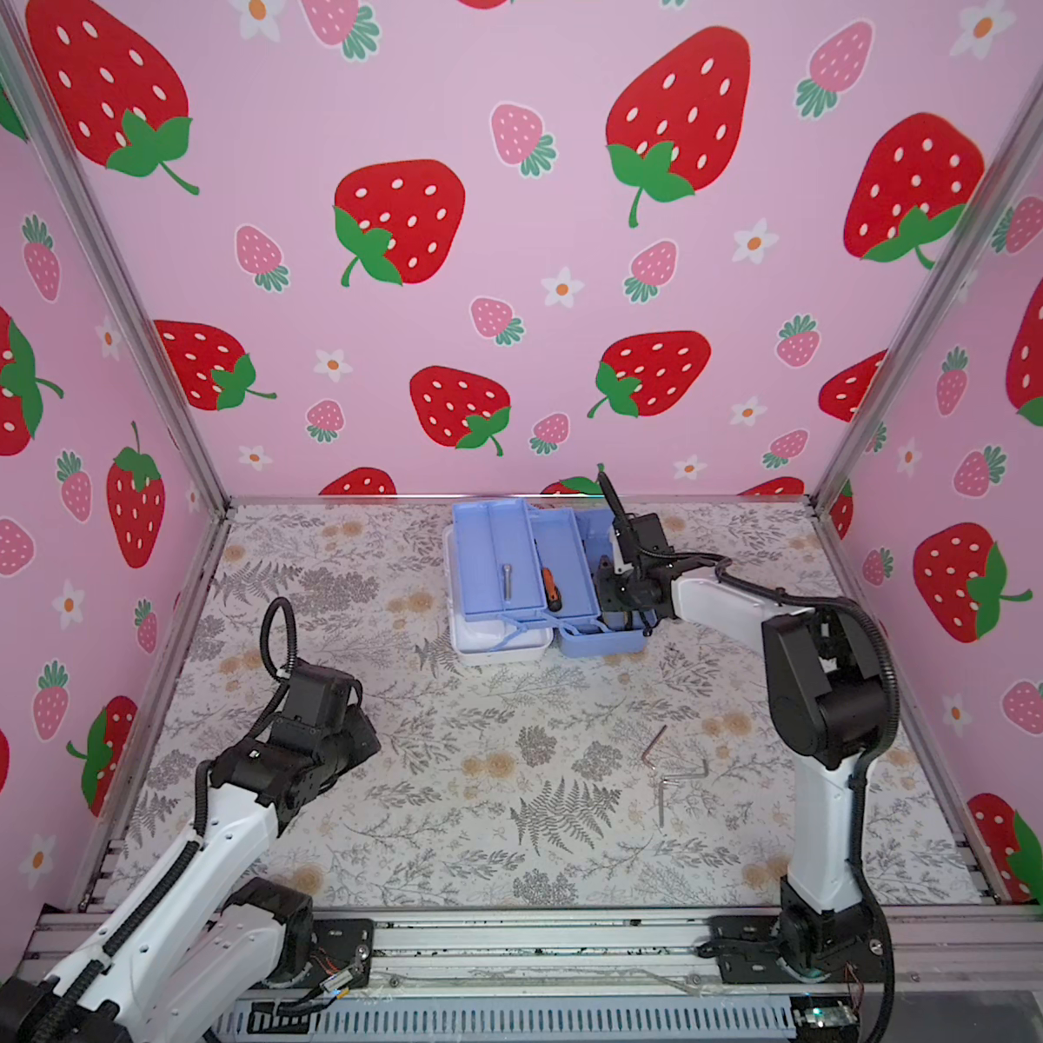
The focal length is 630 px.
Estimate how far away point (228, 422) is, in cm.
114.7
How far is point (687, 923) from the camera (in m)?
0.79
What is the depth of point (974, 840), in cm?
88.8
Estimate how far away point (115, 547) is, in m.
0.94
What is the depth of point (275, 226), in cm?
89.2
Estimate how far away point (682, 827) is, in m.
0.85
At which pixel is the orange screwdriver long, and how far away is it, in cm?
(551, 585), 100.0 cm
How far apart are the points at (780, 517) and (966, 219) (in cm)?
52.7
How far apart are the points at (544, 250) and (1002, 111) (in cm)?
58.2
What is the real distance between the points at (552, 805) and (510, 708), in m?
0.15
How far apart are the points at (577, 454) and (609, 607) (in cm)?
36.3
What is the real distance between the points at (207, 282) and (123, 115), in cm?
21.1
